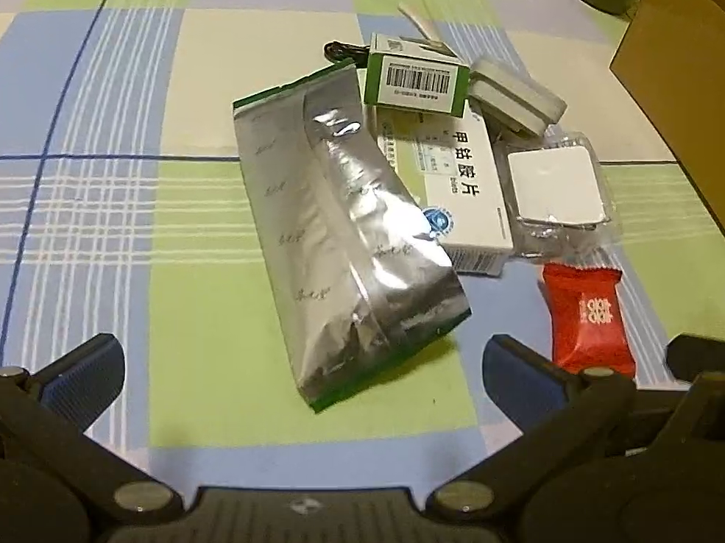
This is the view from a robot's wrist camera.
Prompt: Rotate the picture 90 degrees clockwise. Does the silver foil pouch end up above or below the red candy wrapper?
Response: above

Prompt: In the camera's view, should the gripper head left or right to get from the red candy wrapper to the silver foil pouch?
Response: left

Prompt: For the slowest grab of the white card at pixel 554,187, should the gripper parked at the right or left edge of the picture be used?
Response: left

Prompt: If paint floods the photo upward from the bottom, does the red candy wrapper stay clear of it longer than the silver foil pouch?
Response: no

